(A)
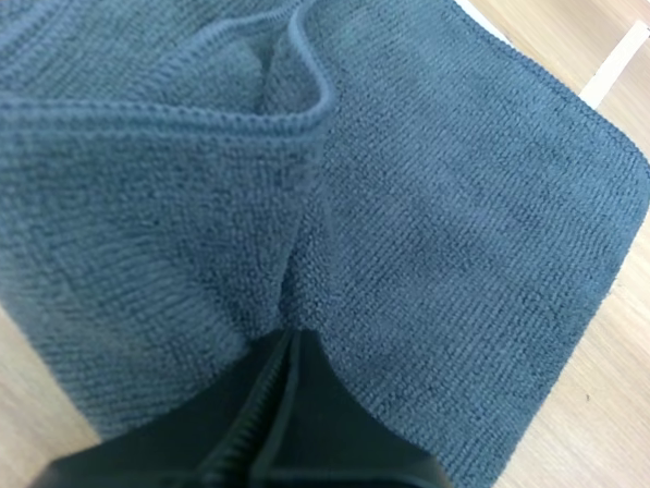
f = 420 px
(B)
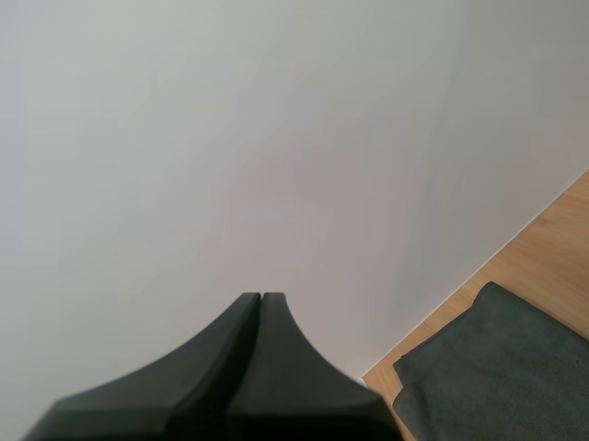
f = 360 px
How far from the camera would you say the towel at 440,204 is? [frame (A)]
16.3 cm

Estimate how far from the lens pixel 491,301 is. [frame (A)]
15.2 cm

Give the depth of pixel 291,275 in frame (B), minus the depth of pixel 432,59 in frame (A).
24.0 cm

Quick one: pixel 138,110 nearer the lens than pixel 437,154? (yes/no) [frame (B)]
yes

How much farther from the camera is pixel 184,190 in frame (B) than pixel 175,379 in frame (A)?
24.5 cm

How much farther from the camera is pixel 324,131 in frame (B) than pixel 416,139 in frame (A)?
19.5 cm

